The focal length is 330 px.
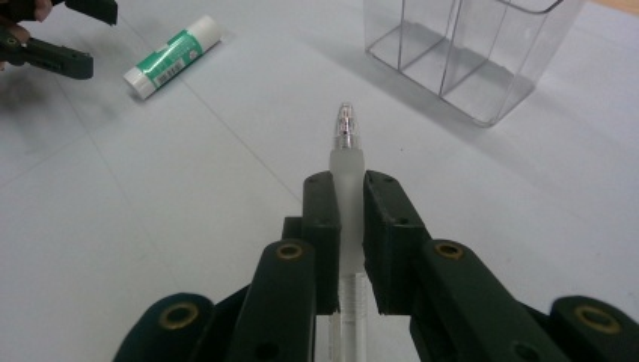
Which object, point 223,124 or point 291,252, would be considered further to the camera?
point 223,124

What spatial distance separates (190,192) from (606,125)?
0.289 metres

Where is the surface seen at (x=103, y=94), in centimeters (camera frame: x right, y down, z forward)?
(-20.4, -8.1, 30.7)

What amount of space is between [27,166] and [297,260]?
317 mm

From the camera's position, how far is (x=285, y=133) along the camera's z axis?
0.826 feet

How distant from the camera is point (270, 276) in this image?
61 millimetres

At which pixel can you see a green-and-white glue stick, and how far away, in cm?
(172, 56), 28.9 cm

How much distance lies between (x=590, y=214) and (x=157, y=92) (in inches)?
13.32

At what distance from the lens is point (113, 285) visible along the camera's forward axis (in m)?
0.209

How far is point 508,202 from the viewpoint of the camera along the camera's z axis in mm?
200

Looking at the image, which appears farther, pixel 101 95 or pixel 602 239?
pixel 101 95

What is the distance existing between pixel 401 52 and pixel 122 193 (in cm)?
23.6

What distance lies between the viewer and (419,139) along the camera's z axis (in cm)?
23.2

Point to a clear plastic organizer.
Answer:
(470, 52)

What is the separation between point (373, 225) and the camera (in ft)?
0.276

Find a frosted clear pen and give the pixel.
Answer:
(344, 160)

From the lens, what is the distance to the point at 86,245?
8.93 inches

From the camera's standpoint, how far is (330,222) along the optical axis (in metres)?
0.077

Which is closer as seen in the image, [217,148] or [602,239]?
[602,239]

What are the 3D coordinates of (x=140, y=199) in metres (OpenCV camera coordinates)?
(-0.131, 0.014, 0.240)
